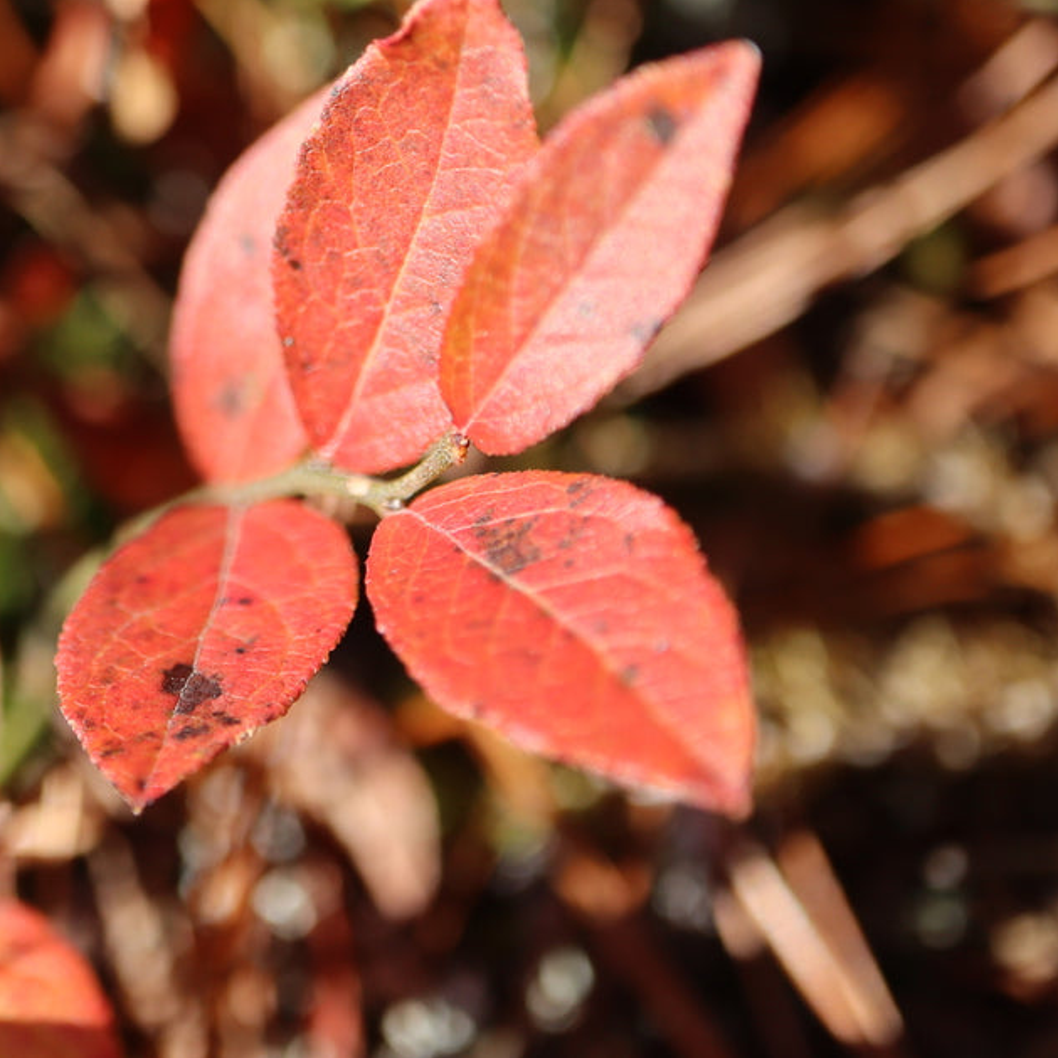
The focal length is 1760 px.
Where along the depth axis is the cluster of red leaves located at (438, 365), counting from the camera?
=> In camera coordinates, the cluster of red leaves located at (438, 365) has a depth of 11.8 centimetres.
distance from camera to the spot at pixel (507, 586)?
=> In camera coordinates, the spot at pixel (507, 586) has a depth of 11.0 centimetres.
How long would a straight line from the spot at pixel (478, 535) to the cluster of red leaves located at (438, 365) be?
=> Taking depth into account, the spot at pixel (478, 535) and the cluster of red leaves located at (438, 365) are 1.2 centimetres apart.
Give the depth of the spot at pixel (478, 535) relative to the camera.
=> In this image, the depth of the spot at pixel (478, 535) is roughly 11.4 centimetres.
